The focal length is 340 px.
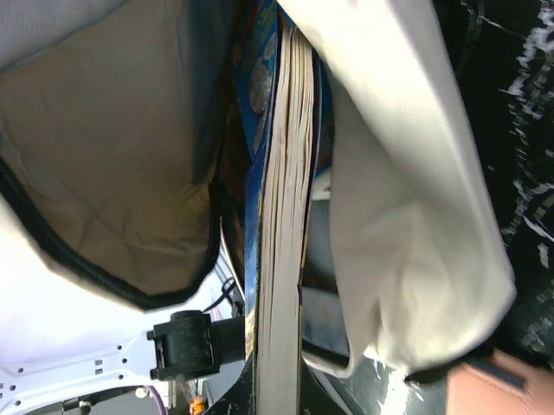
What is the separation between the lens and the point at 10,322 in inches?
17.53

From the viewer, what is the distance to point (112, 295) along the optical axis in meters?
0.222

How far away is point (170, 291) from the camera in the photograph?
26.6cm

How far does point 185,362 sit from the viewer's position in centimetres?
46.3
